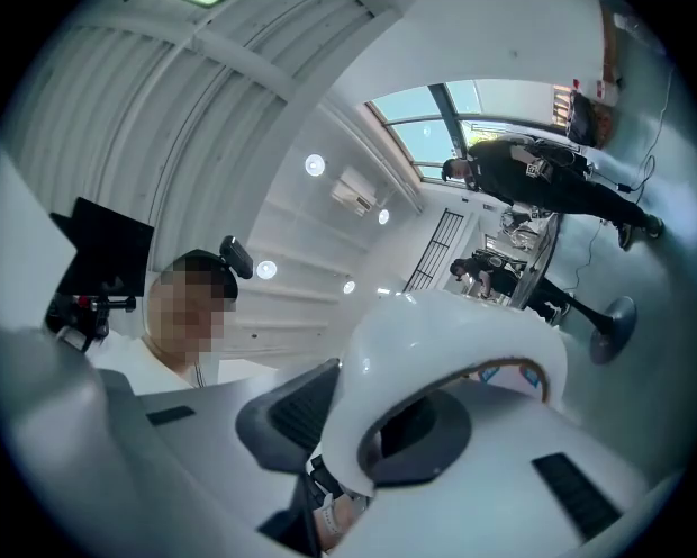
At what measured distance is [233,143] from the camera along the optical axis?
1.044m

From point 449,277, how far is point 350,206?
4333 mm

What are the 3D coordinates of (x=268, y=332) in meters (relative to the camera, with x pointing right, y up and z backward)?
(-3.173, -2.116, -6.183)

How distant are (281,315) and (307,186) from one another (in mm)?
4785

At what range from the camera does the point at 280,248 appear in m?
5.091

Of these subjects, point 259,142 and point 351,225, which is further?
point 351,225

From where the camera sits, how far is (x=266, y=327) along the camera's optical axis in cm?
605.7

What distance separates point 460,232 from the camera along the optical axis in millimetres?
5473

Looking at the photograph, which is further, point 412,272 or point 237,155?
point 412,272

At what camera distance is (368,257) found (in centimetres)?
773.8

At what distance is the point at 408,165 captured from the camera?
16.080 feet

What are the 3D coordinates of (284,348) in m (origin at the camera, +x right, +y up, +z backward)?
(-2.892, -3.153, -7.159)

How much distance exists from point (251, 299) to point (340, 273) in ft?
11.832

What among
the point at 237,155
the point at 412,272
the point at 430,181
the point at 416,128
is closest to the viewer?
the point at 237,155

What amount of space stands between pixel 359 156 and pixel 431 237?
4100mm

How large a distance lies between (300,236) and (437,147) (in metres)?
4.831

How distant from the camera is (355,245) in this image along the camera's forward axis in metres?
6.820

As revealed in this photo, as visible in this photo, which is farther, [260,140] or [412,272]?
[412,272]

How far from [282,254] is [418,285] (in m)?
5.170

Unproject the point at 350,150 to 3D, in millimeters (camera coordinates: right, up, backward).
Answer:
(37, 3898, -4370)

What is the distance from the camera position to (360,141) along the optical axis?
3.834 metres

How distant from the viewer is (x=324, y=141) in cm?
386.5

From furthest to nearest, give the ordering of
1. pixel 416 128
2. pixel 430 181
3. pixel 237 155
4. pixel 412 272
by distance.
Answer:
pixel 412 272, pixel 430 181, pixel 416 128, pixel 237 155
